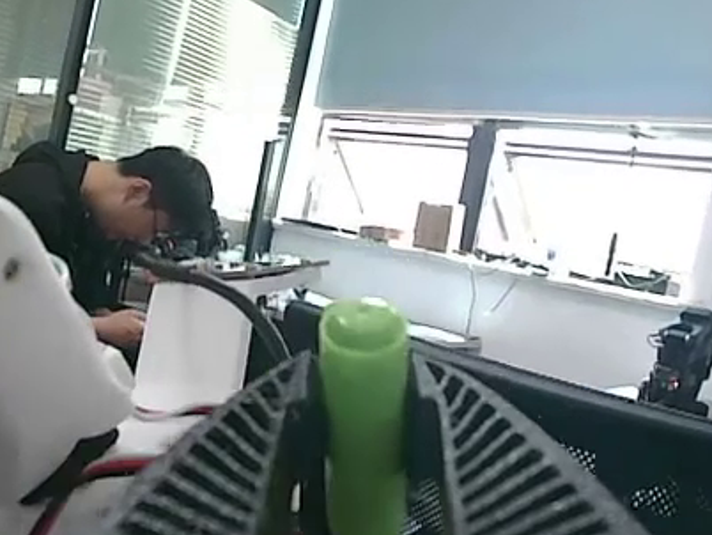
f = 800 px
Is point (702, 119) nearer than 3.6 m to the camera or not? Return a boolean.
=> True
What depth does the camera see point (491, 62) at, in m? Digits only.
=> 2.79
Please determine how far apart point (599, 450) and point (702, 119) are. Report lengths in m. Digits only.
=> 2.00
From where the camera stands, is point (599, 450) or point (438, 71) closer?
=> point (599, 450)
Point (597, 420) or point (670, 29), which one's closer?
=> point (597, 420)
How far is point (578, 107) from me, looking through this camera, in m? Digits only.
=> 2.52
